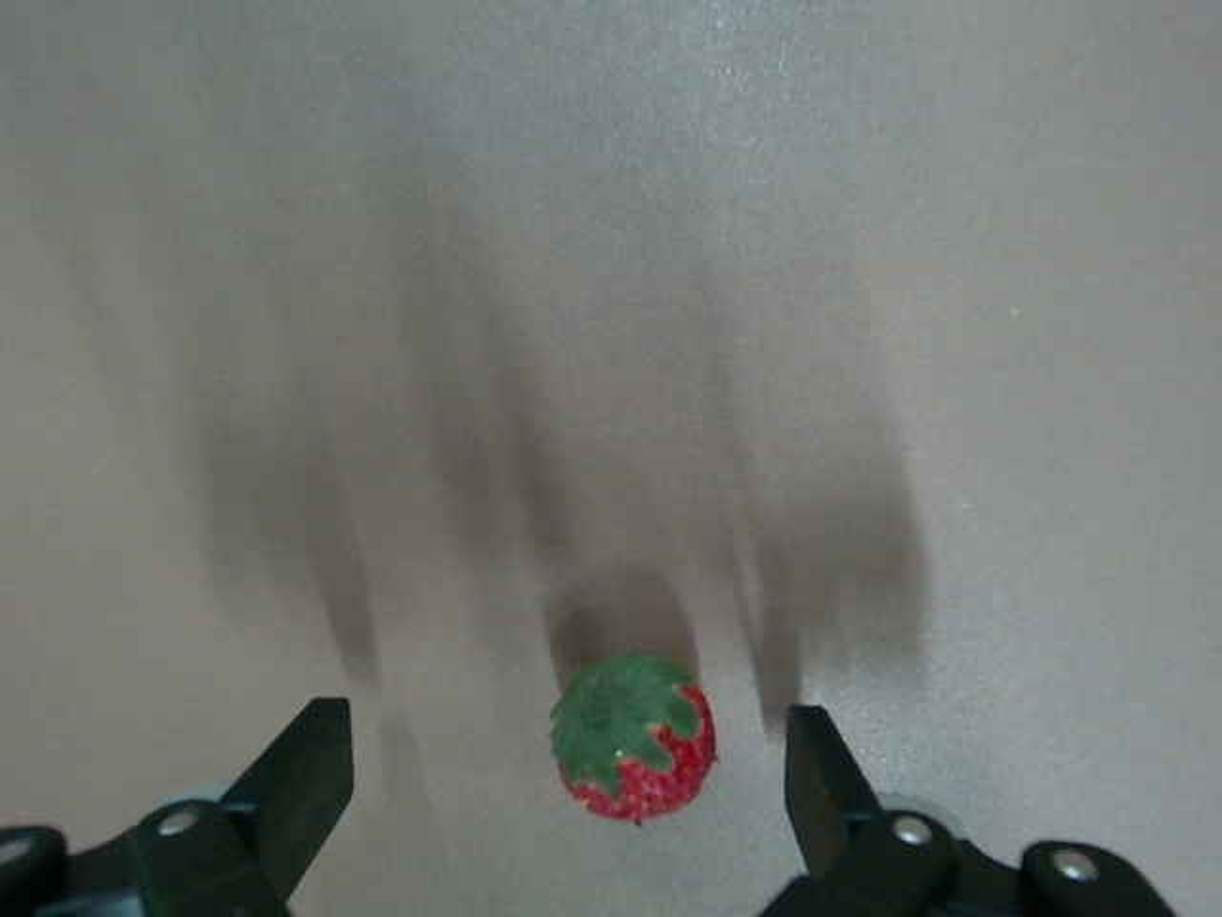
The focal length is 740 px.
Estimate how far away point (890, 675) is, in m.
0.155
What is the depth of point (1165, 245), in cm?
13.7
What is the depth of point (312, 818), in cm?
13.1
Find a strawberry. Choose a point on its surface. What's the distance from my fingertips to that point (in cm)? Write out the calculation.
Where the fingertips would meet: at (570, 746), depth: about 16.4 cm
Strawberry: at (634, 744), depth: about 14.3 cm
Forward = object depth - fingertip depth = 14.3 - 16.4 = -2.1 cm
Right of the fingertips: about 1.4 cm
Down from the fingertips: about -0.9 cm
Straight-line distance = sqrt(forward^2 + right^2 + down^2) = sqrt((-2.1)^2 + 1.4^2 + (-0.9)^2) = 2.7 cm
